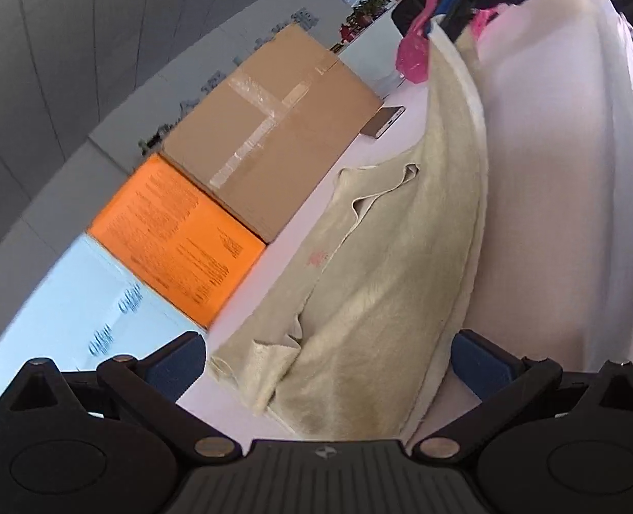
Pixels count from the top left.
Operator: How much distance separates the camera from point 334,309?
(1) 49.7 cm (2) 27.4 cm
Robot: (2)
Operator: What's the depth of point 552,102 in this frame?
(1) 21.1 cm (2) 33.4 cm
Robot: (1)
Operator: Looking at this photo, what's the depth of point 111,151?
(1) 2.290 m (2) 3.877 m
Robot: (2)
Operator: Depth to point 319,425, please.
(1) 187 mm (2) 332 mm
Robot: (1)
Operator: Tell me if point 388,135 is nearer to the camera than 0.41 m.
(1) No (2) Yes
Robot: (1)
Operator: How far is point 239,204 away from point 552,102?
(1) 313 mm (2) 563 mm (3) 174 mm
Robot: (2)
